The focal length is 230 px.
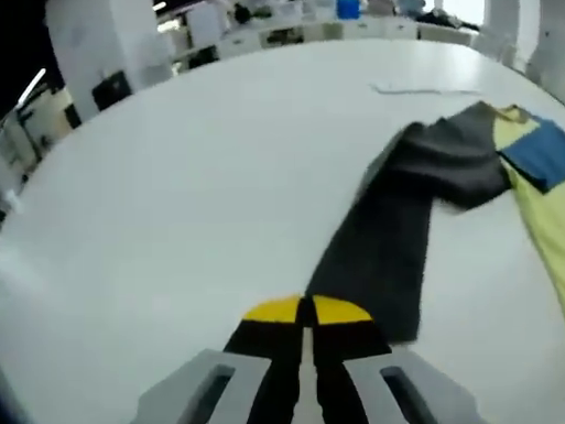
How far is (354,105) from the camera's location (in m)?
0.318

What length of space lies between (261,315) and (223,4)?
4415mm

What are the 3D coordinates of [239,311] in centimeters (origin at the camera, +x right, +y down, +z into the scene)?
(-3.2, 7.1, 15.7)

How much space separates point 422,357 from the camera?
0.107 m

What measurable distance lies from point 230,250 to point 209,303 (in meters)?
0.049

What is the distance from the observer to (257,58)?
0.655m

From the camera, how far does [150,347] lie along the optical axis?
0.145 metres

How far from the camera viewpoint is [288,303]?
110mm

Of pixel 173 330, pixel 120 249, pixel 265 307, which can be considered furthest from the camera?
pixel 120 249

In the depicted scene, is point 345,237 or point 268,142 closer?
point 345,237

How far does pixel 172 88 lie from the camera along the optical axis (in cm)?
64.3

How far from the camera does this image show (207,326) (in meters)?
0.153

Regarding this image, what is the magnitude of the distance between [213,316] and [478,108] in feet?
1.523

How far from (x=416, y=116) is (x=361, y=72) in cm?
22.2

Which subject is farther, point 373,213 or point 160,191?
point 160,191

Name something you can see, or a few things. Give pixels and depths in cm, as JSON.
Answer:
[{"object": "dark grey sleeve", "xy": [394, 226], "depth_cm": 16.8}, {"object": "broad white desk", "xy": [163, 226], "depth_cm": 22.8}]

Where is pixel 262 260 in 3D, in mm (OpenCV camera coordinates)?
(-16, 38, 181)

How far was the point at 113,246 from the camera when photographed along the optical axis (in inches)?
8.89
